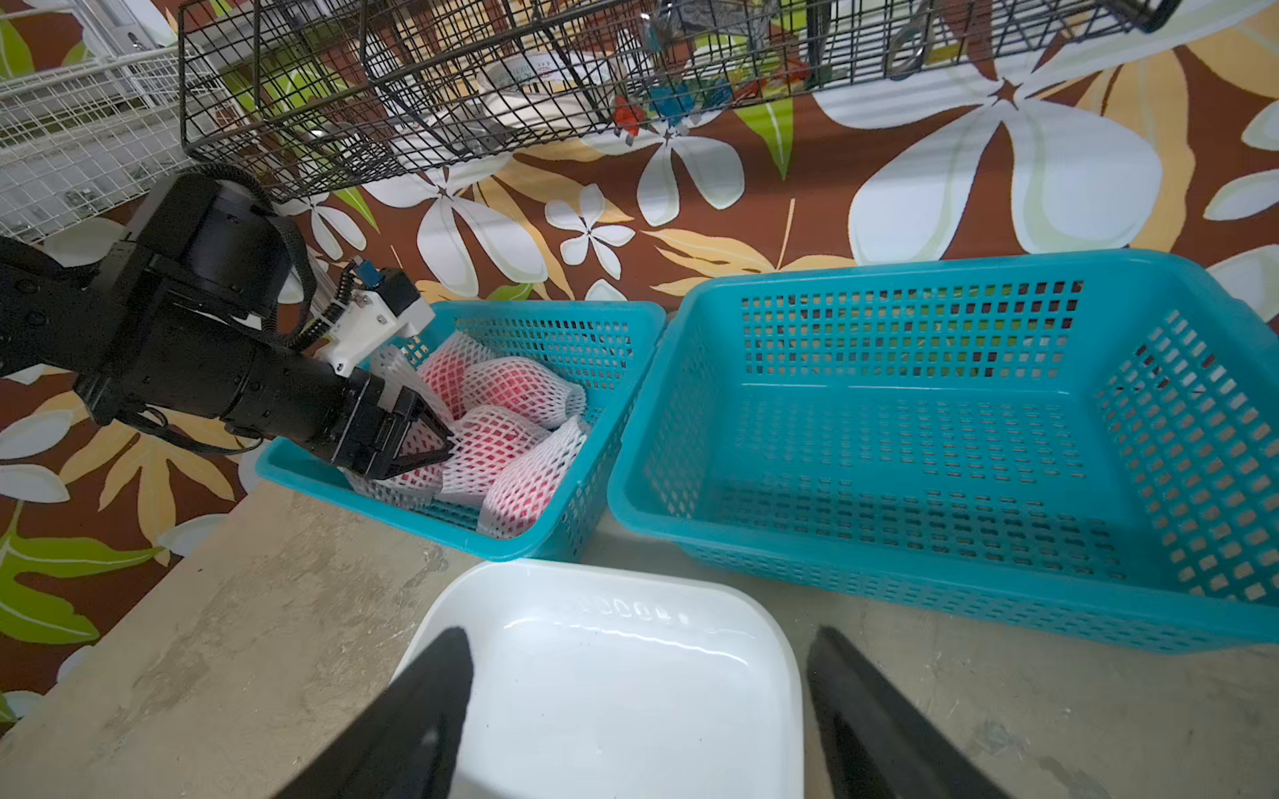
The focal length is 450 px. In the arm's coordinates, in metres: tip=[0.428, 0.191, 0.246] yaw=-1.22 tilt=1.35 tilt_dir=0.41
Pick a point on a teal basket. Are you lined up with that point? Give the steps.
Teal basket: at (988, 439)
Going straight down, the gripper lands: below the image
Offset right in the image ≈ 0.230 m
Offset up in the image ≈ 0.218 m
Image right, in the arm's axes = (cos(yaw), sin(yaw)) = (cos(-1.22), sin(-1.22)) = (0.344, -0.939)
Image up, in the arm's axes = (-sin(yaw), cos(yaw)) = (0.939, 0.344)
Move = offset right * image right + offset up * image up = 0.230 * (0.344, -0.939) + 0.218 * (0.939, 0.344) = (0.284, -0.141) m
New position = tip + move = (0.428, 0.191) + (0.284, -0.141) = (0.712, 0.050) m
Distance to move = sqrt(0.284^2 + (-0.141)^2) = 0.317 m
Lined up (within 0.02 m)? 0.317 >= 0.02, so no
